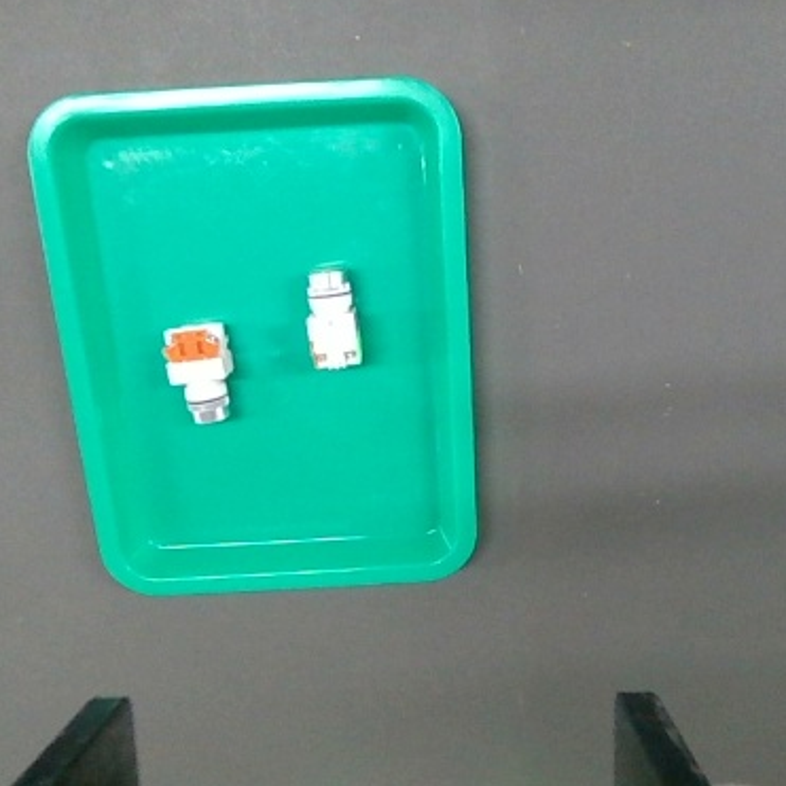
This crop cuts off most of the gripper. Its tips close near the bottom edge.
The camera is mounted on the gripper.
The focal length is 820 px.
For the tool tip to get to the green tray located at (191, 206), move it 145 mm left, 180 mm up and 384 mm forward.
